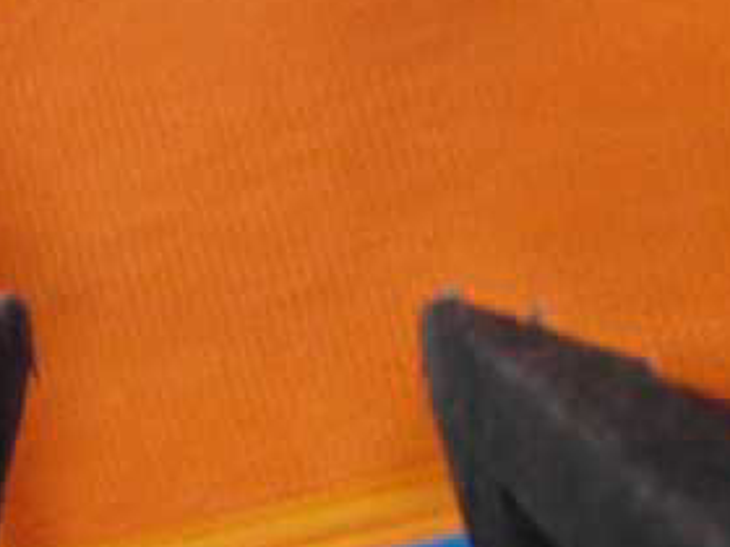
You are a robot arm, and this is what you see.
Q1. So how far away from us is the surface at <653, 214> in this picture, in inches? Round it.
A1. Estimated at 9 in.

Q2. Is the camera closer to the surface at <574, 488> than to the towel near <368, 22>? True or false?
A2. True

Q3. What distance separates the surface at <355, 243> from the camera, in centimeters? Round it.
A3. About 22 cm.

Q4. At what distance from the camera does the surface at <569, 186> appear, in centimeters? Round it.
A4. About 22 cm.

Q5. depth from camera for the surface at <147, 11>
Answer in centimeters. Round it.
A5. I'd say 22 cm.

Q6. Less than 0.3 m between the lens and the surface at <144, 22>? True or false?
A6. True

